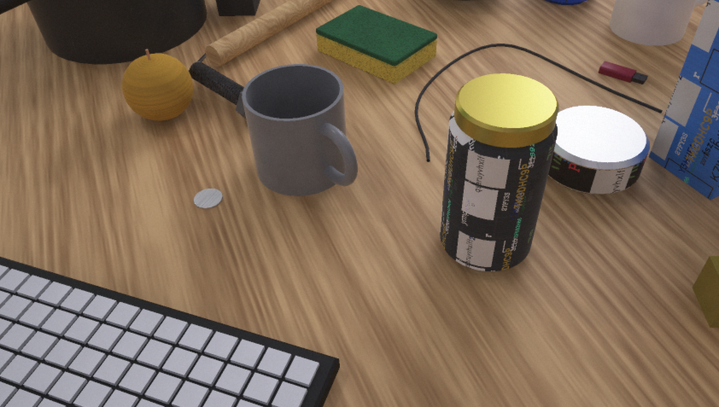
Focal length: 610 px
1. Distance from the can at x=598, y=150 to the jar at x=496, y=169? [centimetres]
15.9 centimetres
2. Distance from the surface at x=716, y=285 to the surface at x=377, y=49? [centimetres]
38.2 centimetres
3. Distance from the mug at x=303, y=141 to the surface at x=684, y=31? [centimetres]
47.1 centimetres
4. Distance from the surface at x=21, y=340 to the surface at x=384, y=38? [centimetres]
44.0 centimetres
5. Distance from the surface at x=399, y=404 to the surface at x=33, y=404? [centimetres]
22.1 centimetres
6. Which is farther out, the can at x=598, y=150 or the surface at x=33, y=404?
the can at x=598, y=150
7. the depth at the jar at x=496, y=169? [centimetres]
37.5 centimetres
